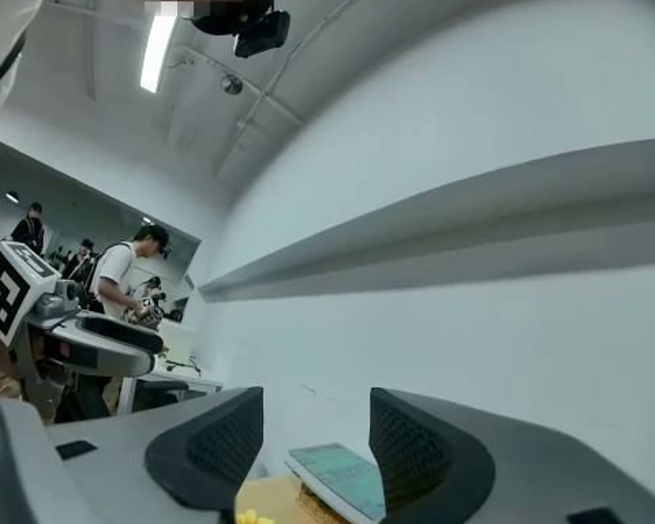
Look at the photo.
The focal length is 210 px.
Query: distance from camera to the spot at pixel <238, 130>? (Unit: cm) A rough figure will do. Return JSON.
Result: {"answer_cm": 215}
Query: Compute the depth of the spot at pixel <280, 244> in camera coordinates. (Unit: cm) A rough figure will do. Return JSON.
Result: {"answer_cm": 85}
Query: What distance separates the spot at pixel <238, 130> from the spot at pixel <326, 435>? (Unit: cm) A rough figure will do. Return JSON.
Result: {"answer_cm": 288}
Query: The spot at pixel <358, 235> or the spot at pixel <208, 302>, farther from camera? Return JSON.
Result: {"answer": "spot at pixel <208, 302>"}
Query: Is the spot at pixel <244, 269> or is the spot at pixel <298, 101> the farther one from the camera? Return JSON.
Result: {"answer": "spot at pixel <298, 101>"}
